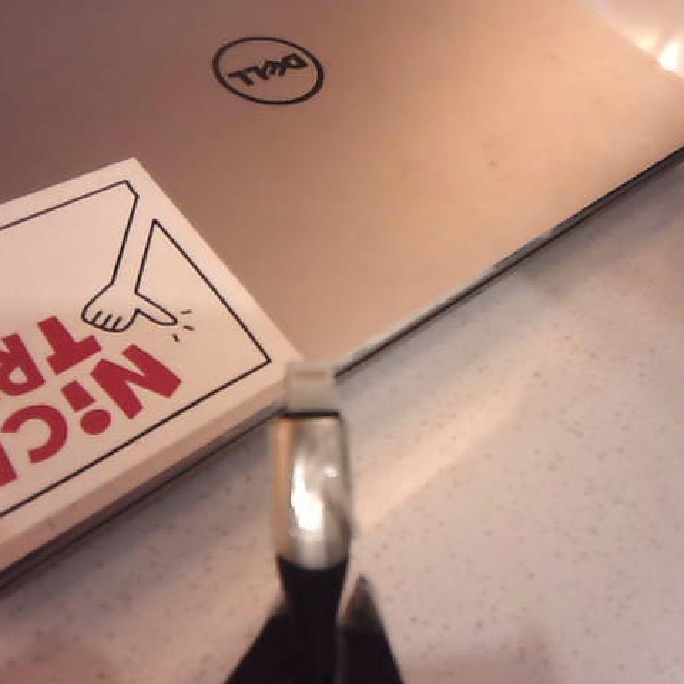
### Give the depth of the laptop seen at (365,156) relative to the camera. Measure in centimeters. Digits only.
22.3

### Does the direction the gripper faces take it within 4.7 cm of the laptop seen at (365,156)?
yes

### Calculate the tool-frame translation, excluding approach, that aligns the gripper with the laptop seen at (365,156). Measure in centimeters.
left by 0.1, up by 2.8

